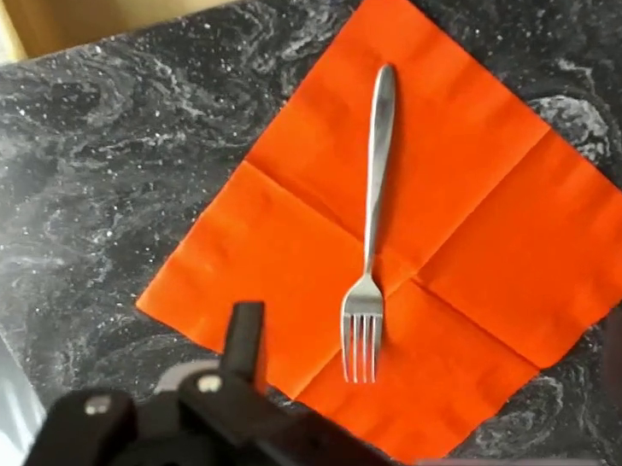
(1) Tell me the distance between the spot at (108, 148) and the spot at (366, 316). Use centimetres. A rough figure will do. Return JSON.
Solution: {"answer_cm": 19}
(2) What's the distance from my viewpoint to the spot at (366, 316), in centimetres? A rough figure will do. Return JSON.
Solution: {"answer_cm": 40}
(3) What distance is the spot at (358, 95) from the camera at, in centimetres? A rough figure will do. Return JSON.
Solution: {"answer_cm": 35}
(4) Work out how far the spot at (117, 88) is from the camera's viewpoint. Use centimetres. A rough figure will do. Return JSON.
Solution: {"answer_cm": 34}
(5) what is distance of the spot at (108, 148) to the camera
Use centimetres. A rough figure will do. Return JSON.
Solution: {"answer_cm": 36}
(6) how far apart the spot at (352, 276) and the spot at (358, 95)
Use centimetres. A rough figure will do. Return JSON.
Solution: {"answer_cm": 11}
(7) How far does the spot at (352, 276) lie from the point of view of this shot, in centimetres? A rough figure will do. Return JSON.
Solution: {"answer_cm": 39}
